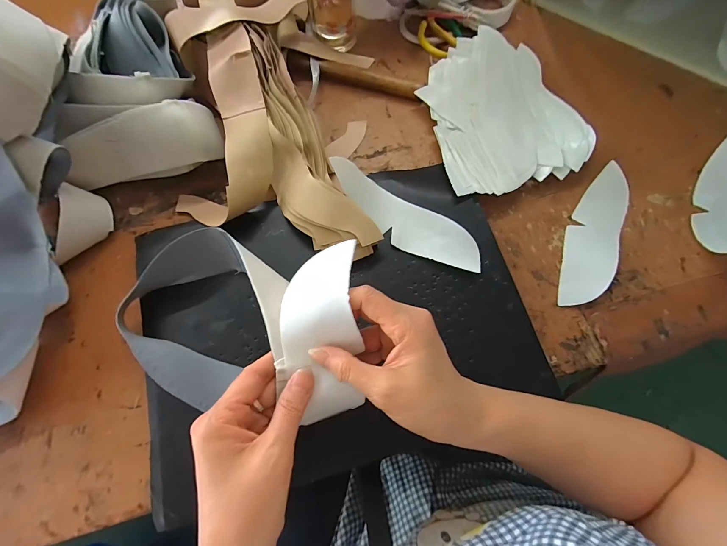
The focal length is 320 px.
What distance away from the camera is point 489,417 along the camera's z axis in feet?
0.761

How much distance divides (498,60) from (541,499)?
56.0cm

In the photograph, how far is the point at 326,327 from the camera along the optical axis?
23.9 cm

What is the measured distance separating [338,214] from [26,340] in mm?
341

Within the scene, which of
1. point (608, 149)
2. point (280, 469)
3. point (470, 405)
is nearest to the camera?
point (280, 469)

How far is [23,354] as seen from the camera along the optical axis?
1.055ft

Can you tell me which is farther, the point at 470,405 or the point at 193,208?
the point at 193,208

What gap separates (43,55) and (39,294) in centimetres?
23.9

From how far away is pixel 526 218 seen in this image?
16.55 inches

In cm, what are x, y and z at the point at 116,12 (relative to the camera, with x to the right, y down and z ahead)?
(-31.4, -33.1, 41.0)

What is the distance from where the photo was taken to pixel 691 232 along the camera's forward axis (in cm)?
40.5

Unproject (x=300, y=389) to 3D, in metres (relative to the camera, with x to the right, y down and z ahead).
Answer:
(-0.046, 0.085, 0.236)

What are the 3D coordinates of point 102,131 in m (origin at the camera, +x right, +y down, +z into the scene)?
(-0.298, -0.162, 0.369)

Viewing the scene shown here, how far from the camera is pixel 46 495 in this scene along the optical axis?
1.055ft

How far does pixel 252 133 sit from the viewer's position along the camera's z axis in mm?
375

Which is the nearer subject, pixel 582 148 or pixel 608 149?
pixel 582 148

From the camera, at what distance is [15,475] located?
1.067 ft

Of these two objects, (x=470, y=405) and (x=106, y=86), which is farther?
(x=106, y=86)

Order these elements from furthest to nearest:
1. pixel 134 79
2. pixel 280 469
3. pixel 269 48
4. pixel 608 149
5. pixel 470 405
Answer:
pixel 608 149 > pixel 269 48 > pixel 134 79 > pixel 470 405 > pixel 280 469

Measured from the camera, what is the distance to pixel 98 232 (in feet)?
1.285

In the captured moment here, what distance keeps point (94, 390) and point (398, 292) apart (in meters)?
0.349

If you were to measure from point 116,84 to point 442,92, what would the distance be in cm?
40.7

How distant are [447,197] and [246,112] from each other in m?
0.266
